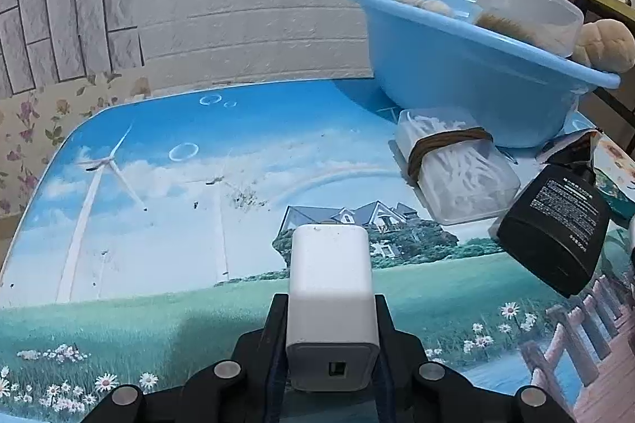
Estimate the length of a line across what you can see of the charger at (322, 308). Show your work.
Physical size ≈ 2.4 cm
Edge pixels: (288, 308), (375, 308)
Size in pixels = 375 − 288 = 87 px
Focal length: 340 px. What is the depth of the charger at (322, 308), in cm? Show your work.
Depth = focal length × physical size / size in pixels = 340 × 2.4 / 87 = 9.4 cm
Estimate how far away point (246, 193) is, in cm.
19.1
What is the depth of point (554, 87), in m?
0.178
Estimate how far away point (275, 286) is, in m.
0.149
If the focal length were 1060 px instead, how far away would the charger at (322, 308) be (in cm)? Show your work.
Depth = focal length × physical size / size in pixels = 1060 × 2.4 / 87 = 29.2 cm
